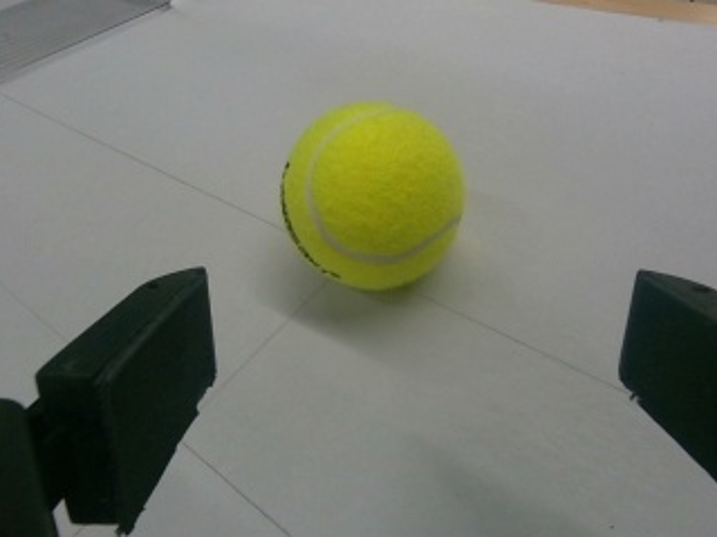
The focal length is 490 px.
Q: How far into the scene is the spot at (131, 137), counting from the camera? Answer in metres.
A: 0.293 m
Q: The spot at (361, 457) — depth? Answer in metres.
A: 0.150 m
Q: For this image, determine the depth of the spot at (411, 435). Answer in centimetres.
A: 15.3 cm
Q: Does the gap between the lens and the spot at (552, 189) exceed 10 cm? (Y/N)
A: Y
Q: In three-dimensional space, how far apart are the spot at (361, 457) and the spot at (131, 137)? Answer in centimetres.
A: 24.0 cm
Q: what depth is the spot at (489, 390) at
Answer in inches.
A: 6.3 in
